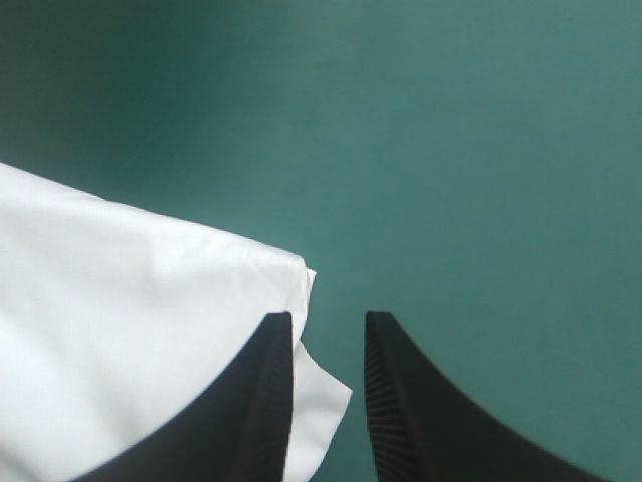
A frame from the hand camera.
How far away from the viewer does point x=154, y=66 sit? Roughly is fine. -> Around 34 cm
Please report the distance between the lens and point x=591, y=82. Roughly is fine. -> Around 36 cm
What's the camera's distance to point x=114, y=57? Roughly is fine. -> Around 34 cm
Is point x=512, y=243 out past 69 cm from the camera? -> Nope
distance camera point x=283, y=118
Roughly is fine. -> Around 33 cm
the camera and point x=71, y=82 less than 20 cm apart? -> Nope
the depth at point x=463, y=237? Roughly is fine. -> Around 32 cm
